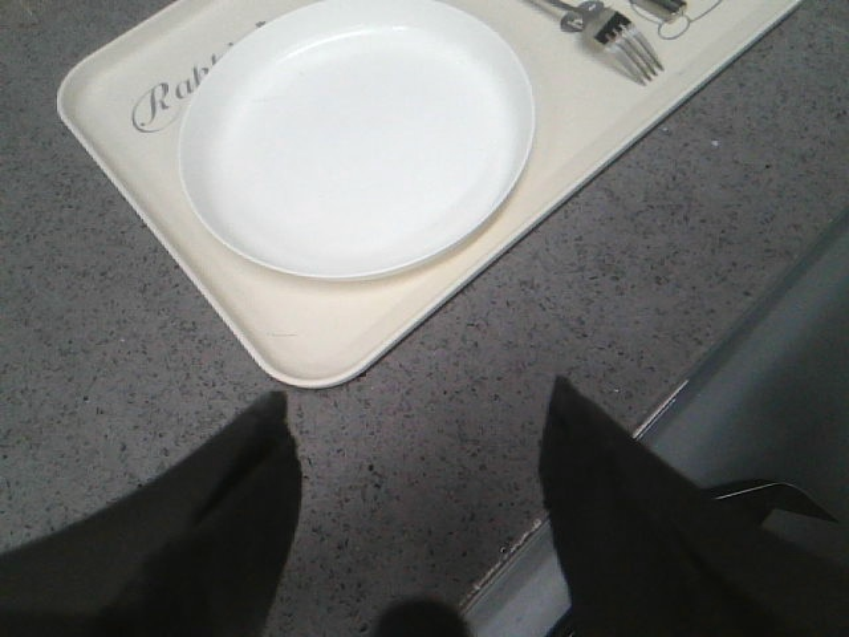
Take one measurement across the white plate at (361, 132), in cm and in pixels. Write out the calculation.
Real size ≈ 18.2 cm
Opposite edges: (179, 139), (531, 139)
Size in pixels = 531 − 179 = 352 px
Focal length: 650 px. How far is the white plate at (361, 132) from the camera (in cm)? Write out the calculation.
Depth = focal length × real size ÷ size in pixels = 650 × 18.2 ÷ 352 = 33.6 cm
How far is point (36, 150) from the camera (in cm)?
37.8
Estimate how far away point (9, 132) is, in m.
0.387
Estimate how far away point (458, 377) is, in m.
0.288
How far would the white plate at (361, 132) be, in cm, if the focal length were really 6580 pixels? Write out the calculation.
Depth = focal length × real size ÷ size in pixels = 6580 × 18.2 ÷ 352 = 340.2 cm
